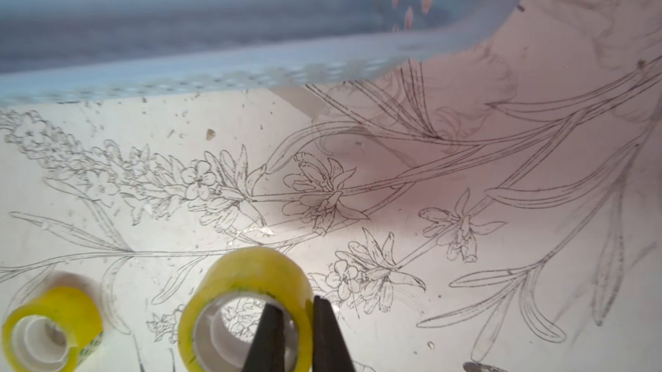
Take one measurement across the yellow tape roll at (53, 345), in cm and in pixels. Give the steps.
Actual size: about 4.5 cm
Edge pixels: (33, 300), (73, 370)
Apparent size = sqrt((73 - 33)^2 + (370 - 300)^2) = 81 px
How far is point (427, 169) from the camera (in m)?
0.149
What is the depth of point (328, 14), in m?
0.142
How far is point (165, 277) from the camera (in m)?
0.165
